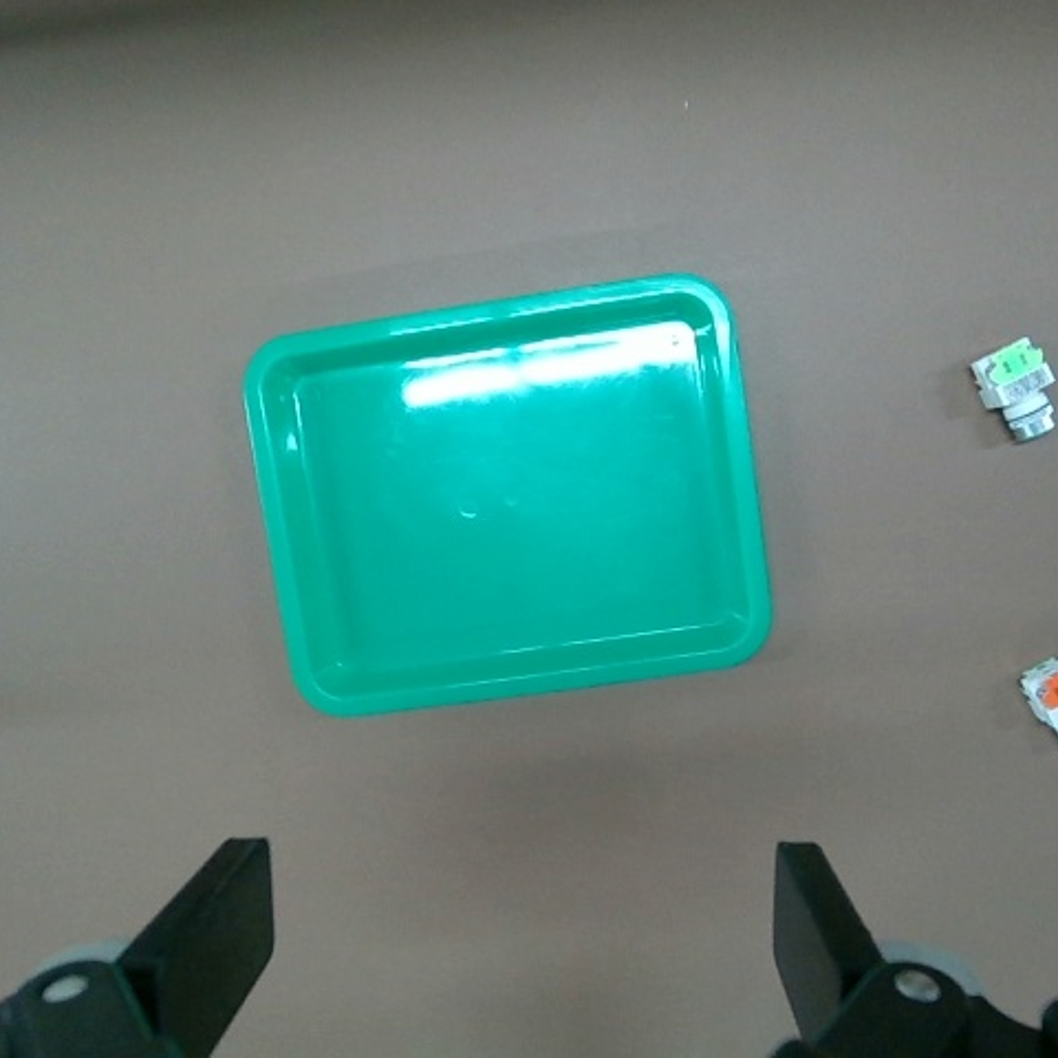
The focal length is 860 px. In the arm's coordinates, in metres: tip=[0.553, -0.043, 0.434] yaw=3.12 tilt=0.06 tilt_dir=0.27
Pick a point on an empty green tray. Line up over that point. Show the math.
Empty green tray: at (508, 497)
Where the gripper would land: (600, 562)
Offset right in the image ≈ -0.064 m
Offset up in the image ≈ 0.047 m
Image right, in the arm's axes = (cos(yaw), sin(yaw)) = (cos(3.12), sin(3.12)) = (-1.000, 0.022)
Image up, in the arm's axes = (-sin(yaw), cos(yaw)) = (-0.022, -1.000)
Move = offset right × image right + offset up × image up = -0.064 × (-1.000, 0.022) + 0.047 × (-0.022, -1.000) = (0.063, -0.048) m
New position = tip + move = (0.553, -0.043) + (0.063, -0.048) = (0.616, -0.091) m
Length of the move = √(0.063² + (-0.048)²) = 0.079 m
Lined up already (within 0.02 m)? 0.079 ≥ 0.02, so no
